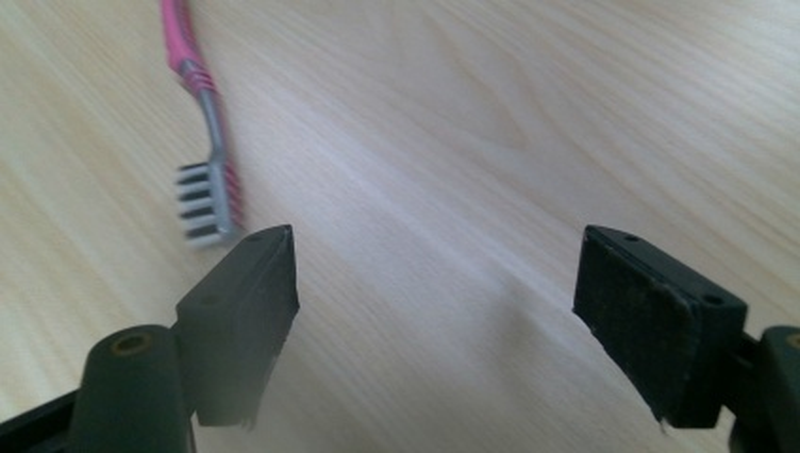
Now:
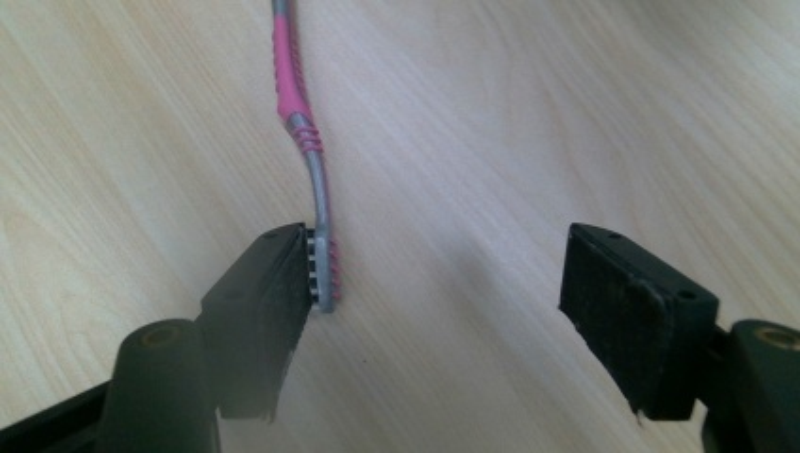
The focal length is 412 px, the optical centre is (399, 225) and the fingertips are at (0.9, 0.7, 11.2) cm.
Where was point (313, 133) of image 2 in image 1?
[204, 75]
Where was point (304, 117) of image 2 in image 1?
[193, 63]
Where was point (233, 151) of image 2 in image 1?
[130, 115]
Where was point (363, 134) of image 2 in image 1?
[257, 76]
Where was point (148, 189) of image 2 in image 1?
[41, 162]
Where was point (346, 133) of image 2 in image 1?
[239, 77]
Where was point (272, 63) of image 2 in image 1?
[160, 24]
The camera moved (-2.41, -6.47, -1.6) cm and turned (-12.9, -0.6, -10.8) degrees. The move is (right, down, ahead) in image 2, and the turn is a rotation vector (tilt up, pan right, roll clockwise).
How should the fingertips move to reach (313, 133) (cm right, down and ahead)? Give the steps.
Same point in image 1: (204, 75)
Lens distortion: small
Corrected for the turn = (204, 75) rotated by (12.9, 0.6, 10.8) degrees = (229, -80)
Parallax in y = -80 - 133 = -213 px
Pixels from centre = -80 - 225 = -305 px
Depth = (focal length * move down - pixels from centre * move ahead) / parallax = (412 * (-6.47) - (-305) * (-1.6)) / (-213) = (-2665.64 - 488) / (-213) = -3153.64 / (-213) = 14.8 cm
Right of the camera = (x - centre x) * depth / focal length = (313 - 399) * 14.8 / 412 = -3.1 cm
Down from the camera = (y - centre y) * depth / focal length = (133 - 225) * 14.8 / 412 = -3.3 cm
Offset = (right, down, depth) - fingertips = (-3.1, -3.3, 14.8) - (0.9, 0.7, 11.2) = (-4.0, -4.0, 3.6) cm
Between the fingers? no
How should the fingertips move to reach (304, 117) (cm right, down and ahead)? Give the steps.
Same point in image 1: (193, 63)
Lens distortion: small
Corrected for the turn = (193, 63) rotated by (12.9, 0.6, 10.8) degrees = (218, -98)
Parallax in y = -98 - 117 = -215 px
Pixels from centre = -98 - 225 = -323 px
Depth = (focal length * move down - pixels from centre * move ahead) / parallax = (412 * (-6.47) - (-323) * (-1.6)) / (-215) = (-2665.64 - 516.8) / (-215) = -3182.44 / (-215) = 14.8 cm
Right of the camera = (x - centre x) * depth / focal length = (304 - 399) * 14.8 / 412 = -3.4 cm
Down from the camera = (y - centre y) * depth / focal length = (117 - 225) * 14.8 / 412 = -3.9 cm
Offset = (right, down, depth) - fingertips = (-3.4, -3.9, 14.8) - (0.9, 0.7, 11.2) = (-4.3, -4.6, 3.6) cm
Between the fingers? no
